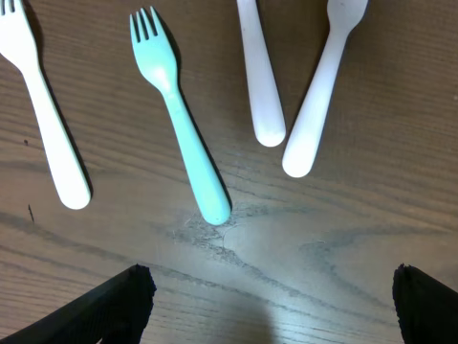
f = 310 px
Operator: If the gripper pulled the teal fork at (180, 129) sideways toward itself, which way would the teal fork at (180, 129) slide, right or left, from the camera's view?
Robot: right
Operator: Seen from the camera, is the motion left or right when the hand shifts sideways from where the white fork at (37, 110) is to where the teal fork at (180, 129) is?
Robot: right
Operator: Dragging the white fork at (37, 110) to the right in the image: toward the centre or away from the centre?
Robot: toward the centre
